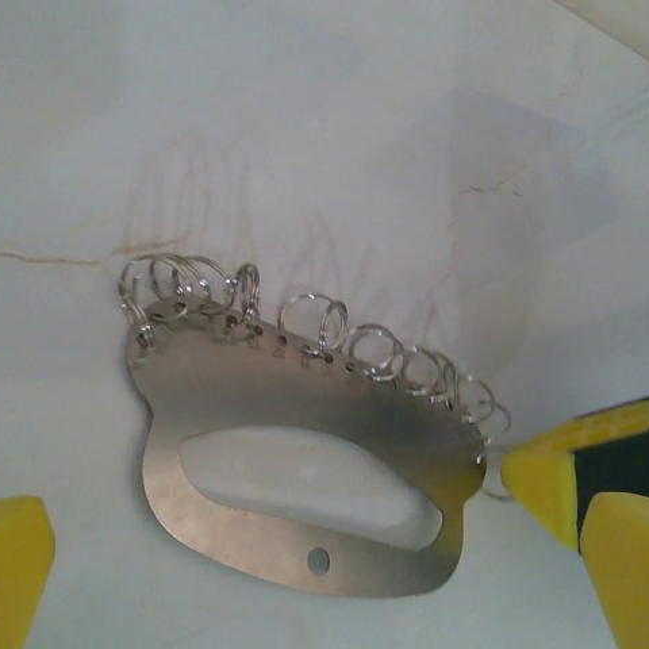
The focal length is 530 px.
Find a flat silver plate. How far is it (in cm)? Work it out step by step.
Location: (280, 392)
Edge pixels: (245, 572), (327, 361)
Span in the image = sqrt((327 - 245)^2 + (572 - 361)^2) = 226 px
Physical span ≈ 7.9 cm
Depth = focal length * physical span / span in the image = 530 * 7.9 / 226 = 18.5 cm
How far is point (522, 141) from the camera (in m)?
0.358
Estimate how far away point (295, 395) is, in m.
0.193
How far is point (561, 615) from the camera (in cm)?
23.2
